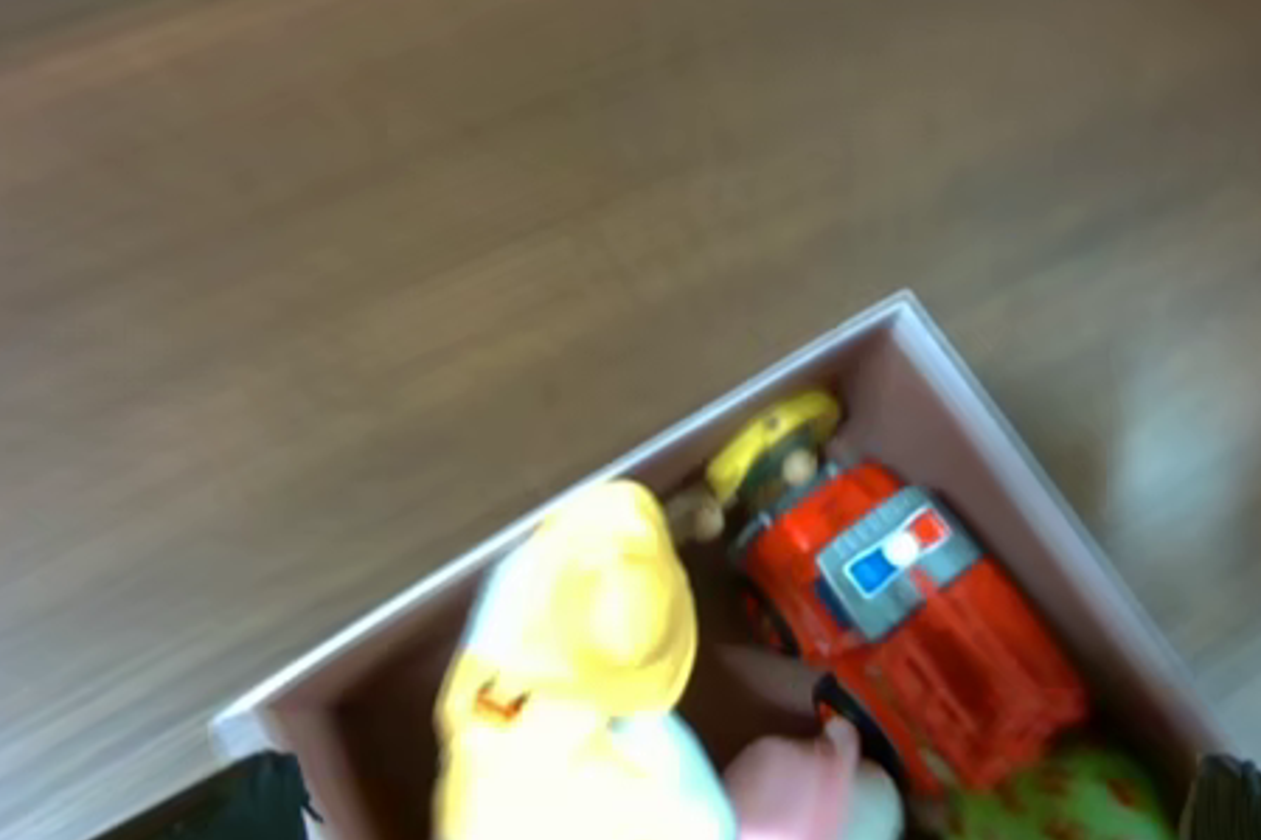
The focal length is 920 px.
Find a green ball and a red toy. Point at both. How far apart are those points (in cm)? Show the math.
Green ball: at (1063, 838), depth ≈ 23.9 cm
Red toy: at (888, 602), depth ≈ 24.5 cm
Offset in the image plane ≈ 7.6 cm
Depth offset = 24.5 - 23.9 = 0.6 cm
Total distance = √(offset in the image plane² + depth offset²) = √(7.6² + 0.6²) = 7.6 cm
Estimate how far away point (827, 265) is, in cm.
34.8
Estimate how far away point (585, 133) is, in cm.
34.5
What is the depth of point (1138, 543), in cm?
34.0
